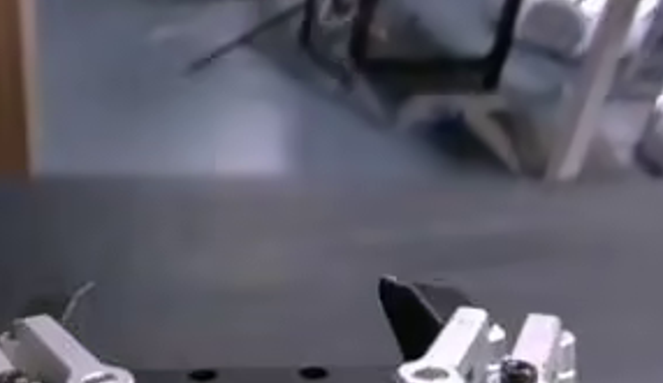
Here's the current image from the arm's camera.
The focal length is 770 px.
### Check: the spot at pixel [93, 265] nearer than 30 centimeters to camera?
no

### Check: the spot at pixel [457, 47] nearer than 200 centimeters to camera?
no

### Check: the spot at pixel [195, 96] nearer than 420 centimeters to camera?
yes

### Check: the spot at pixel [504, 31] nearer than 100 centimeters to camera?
no

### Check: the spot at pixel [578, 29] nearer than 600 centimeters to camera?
yes

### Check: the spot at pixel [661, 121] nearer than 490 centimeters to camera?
yes

